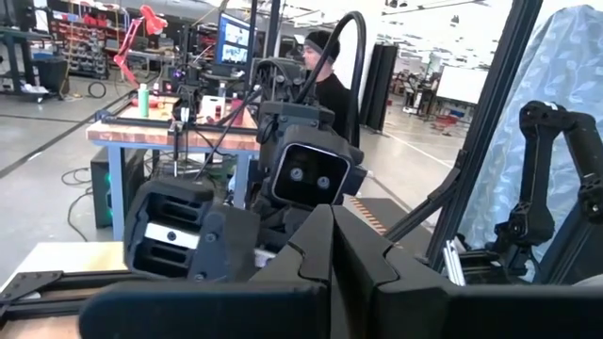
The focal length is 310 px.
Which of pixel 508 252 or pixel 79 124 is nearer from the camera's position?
pixel 508 252

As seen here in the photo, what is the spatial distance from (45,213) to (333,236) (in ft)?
8.922

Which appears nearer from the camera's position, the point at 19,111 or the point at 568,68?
the point at 568,68

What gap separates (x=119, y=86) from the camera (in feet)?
17.136

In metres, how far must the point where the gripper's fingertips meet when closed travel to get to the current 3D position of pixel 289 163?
0.099

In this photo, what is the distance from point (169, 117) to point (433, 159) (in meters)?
4.136

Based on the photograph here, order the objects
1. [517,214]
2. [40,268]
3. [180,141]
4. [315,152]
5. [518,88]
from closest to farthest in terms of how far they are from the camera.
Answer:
[315,152]
[40,268]
[517,214]
[180,141]
[518,88]

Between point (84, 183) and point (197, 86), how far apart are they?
1866 mm

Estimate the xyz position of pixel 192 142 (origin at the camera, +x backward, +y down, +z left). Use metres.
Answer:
(-1.409, -0.135, 0.512)

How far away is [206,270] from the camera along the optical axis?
0.172m

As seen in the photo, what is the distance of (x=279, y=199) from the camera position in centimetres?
21.2

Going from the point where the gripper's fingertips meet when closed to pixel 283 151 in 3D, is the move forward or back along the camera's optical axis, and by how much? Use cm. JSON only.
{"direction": "forward", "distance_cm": 9.1}

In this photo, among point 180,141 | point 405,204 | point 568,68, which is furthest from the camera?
point 405,204

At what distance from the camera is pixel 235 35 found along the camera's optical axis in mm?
2295

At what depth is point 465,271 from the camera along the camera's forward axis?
2.242 feet

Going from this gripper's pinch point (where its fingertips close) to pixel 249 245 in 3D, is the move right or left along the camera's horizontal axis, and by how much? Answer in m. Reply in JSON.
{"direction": "left", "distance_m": 0.040}

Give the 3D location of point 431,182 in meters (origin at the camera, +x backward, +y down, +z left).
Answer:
(-3.853, 0.132, -1.614)

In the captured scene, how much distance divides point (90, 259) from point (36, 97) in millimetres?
5363

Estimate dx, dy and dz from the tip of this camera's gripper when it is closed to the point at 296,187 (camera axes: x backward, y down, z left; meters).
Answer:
(-0.100, -0.008, 0.015)

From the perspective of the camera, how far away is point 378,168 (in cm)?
404.4

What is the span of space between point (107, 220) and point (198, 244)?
2239 millimetres

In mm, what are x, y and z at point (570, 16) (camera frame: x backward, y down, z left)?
(-1843, -947, -1627)

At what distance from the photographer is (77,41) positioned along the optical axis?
14.977 feet

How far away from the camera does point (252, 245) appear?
171mm

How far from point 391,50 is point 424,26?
598 mm

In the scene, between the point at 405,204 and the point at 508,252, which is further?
the point at 405,204

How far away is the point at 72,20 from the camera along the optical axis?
14.584 ft
